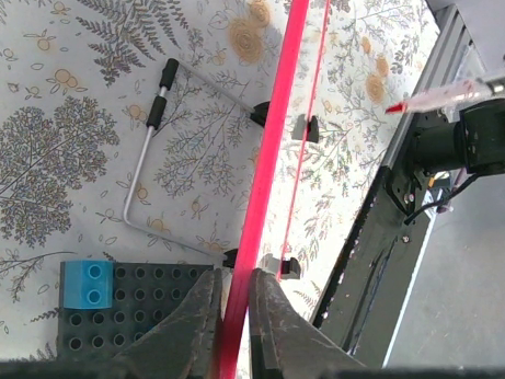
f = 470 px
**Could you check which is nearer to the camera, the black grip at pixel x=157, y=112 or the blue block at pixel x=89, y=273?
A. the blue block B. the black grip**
A

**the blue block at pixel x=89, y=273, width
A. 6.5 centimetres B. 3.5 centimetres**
B

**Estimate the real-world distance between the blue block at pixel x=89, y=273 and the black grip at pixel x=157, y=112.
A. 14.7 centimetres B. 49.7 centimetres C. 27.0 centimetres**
A

